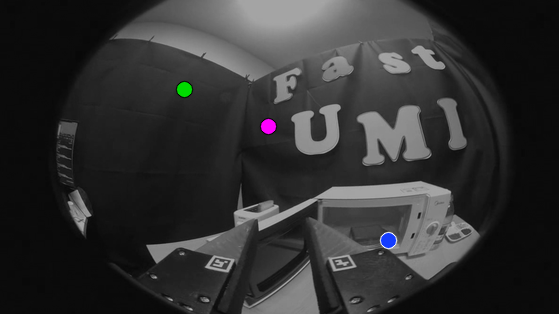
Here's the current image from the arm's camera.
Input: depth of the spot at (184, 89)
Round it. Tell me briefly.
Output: It's roughly 83 centimeters from the lens.
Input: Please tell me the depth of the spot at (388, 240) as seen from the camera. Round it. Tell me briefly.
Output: About 31 centimeters.
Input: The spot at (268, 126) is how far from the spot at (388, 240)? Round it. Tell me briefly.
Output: Around 100 centimeters, point to point.
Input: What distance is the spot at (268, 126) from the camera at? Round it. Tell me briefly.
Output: The camera is 106 centimeters from the spot at (268, 126).
